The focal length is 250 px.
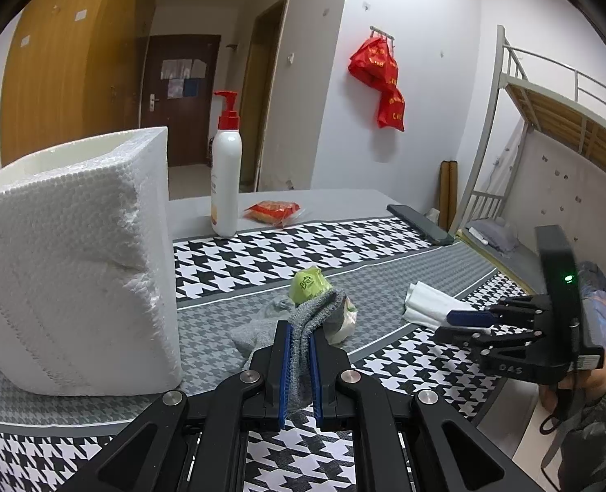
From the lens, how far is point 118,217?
7.8 cm

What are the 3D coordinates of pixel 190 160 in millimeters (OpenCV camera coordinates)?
(-1672, -1312, 3362)

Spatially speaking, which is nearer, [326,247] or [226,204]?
[226,204]

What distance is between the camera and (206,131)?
10.684 ft

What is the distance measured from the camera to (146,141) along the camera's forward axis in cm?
10.9

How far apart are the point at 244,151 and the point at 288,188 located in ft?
4.213

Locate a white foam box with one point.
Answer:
[72, 264]

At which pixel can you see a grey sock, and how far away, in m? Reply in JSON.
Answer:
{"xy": [303, 329], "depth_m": 0.109}

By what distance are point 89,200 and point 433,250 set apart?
1.585 feet

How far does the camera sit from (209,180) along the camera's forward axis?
9.407ft

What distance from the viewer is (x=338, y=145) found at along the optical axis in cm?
140.3

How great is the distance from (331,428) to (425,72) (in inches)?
81.53

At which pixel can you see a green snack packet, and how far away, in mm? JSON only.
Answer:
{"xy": [308, 286], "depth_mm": 227}

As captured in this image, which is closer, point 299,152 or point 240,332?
point 240,332

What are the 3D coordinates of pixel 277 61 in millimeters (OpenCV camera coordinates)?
(-197, -1495, 1616)

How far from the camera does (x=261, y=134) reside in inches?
82.06

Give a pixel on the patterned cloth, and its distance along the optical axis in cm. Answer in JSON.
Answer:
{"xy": [258, 261], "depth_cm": 30.6}

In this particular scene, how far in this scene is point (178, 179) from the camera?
2776 mm

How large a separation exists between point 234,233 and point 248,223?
0.047 metres

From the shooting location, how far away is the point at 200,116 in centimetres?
308.9
